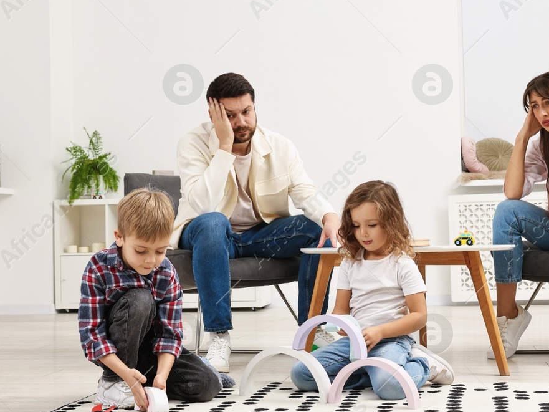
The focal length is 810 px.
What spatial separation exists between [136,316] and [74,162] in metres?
3.22

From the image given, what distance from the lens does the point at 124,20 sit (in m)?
5.01

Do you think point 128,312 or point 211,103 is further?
point 211,103

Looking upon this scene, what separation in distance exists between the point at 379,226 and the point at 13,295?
3343mm

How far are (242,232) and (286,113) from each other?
218cm

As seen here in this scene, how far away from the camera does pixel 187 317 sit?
14.5 feet

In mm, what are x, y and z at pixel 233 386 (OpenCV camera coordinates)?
(-103, 455, 2041)

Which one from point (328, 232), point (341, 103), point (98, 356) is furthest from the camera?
point (341, 103)

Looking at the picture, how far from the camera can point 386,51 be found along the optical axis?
4.71 m

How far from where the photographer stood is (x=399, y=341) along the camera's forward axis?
6.60 feet

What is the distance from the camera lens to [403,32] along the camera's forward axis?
4.70 m

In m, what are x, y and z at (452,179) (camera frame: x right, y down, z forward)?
(1.03, -0.15, 4.64)

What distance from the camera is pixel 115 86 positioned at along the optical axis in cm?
500

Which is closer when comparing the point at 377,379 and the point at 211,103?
the point at 377,379

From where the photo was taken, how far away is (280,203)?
8.98 feet

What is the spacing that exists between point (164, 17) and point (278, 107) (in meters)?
0.91

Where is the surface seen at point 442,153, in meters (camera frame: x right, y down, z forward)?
(0.98, -0.31, 4.65)

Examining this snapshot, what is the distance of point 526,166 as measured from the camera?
2.66 metres

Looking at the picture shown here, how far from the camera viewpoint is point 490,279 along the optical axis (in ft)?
15.0

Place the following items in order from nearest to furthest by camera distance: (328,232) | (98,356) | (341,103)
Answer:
(98,356)
(328,232)
(341,103)

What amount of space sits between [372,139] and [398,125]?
17 cm

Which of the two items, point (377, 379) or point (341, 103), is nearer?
point (377, 379)

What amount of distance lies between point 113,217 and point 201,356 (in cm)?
217
